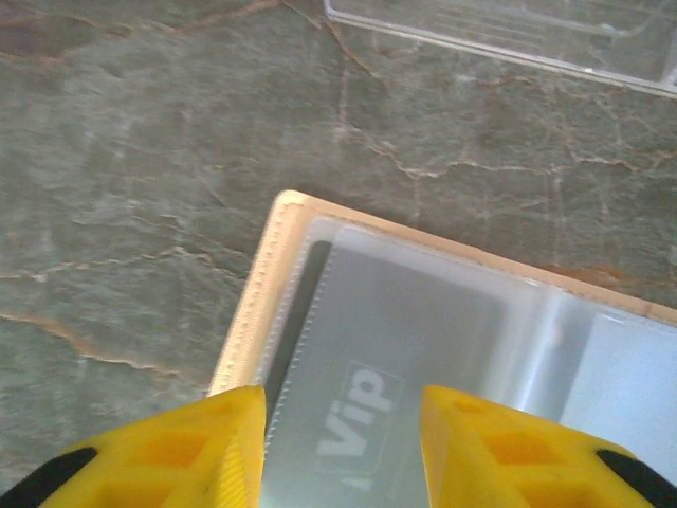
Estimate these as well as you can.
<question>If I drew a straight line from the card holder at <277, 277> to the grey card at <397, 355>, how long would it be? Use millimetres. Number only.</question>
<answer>40</answer>
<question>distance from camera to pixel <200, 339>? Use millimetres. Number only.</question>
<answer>124</answer>
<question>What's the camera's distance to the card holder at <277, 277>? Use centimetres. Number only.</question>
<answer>12.0</answer>
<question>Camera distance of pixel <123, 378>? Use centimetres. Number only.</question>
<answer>12.6</answer>
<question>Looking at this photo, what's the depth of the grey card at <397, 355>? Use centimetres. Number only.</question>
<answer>11.0</answer>
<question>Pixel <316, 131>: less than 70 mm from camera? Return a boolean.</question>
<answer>false</answer>
